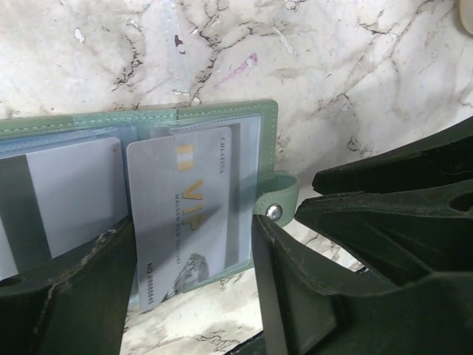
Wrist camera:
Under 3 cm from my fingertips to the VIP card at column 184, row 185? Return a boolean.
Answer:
True
